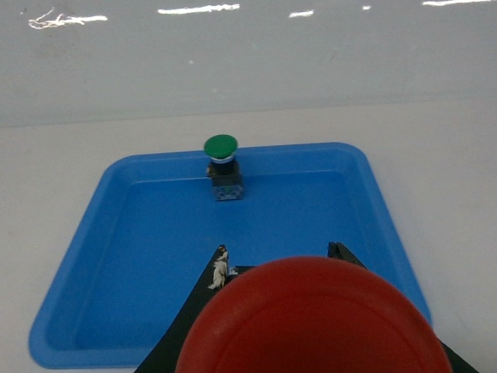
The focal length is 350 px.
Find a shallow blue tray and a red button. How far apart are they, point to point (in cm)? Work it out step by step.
Shallow blue tray: at (96, 265), depth ~ 35.7 cm
Red button: at (314, 321), depth ~ 6.5 cm
Difference across the image ~ 18.2 cm
Depth difference = 35.7 - 6.5 = 29.2 cm
Straight-line distance = sqrt(difference across the image**2 + depth difference**2) = sqrt(18.2**2 + 29.2**2) = 34.4 cm
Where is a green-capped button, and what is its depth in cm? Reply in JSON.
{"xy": [224, 165], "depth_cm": 37.6}
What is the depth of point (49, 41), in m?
0.554
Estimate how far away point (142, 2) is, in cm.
52.3
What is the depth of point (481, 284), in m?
0.313
